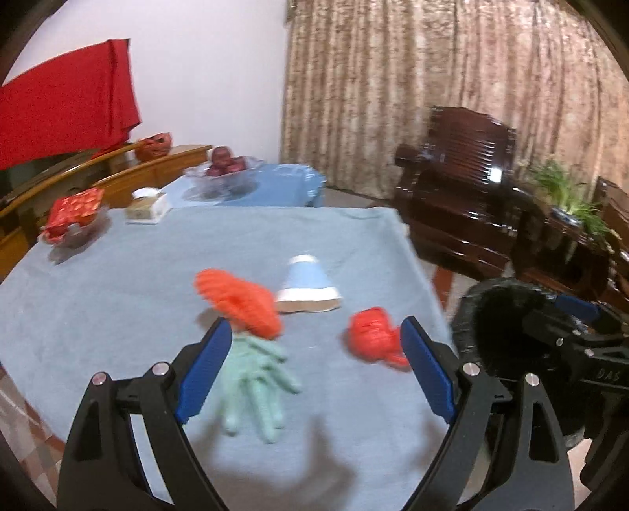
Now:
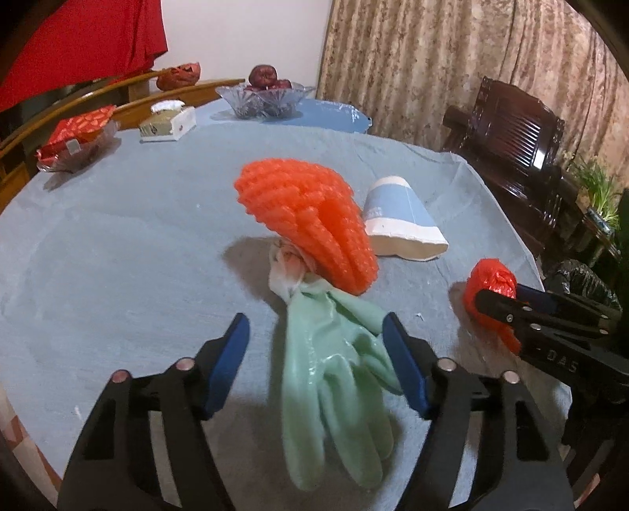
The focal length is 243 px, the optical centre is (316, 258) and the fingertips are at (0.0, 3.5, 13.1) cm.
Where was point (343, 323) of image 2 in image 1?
[255, 354]
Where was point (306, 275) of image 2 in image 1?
[235, 330]
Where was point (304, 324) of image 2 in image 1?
[230, 353]
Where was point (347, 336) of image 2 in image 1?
[257, 360]
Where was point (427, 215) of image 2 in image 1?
[326, 280]
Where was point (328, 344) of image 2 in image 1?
[244, 363]
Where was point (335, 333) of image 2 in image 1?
[249, 358]
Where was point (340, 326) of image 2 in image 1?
[252, 355]
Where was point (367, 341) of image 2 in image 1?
[270, 363]
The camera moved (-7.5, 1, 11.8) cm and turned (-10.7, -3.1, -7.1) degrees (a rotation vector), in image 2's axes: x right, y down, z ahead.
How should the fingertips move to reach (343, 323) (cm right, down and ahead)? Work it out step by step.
Match in image 1: (255, 354)
Lens distortion: too large to triangulate
Depth ≈ 12.9 cm
Right of the camera ≈ 1.5 cm
Down from the camera ≈ 3.6 cm
From the fingertips = (right, down, depth) − fingertips = (1.5, 3.6, 12.9) − (0.0, 3.5, 13.1) = (1.5, 0.1, -0.2) cm
Is that point where the fingertips would close? yes
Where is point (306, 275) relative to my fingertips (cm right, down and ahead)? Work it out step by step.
Match in image 1: (235, 330)
Lens distortion: too large to triangulate
Depth ≈ 14.3 cm
Right of the camera = (x − centre x) × depth ÷ focal length = (306 − 316) × 14.3 ÷ 243 = -0.6 cm
Down from the camera = (y − centre y) × depth ÷ focal length = (275 − 258) × 14.3 ÷ 243 = 1.0 cm
From the fingertips = (right, down, depth) − fingertips = (-0.6, 1.0, 14.3) − (0.0, 3.5, 13.1) = (-0.6, -2.5, 1.2) cm
Is that point where the fingertips would close? no
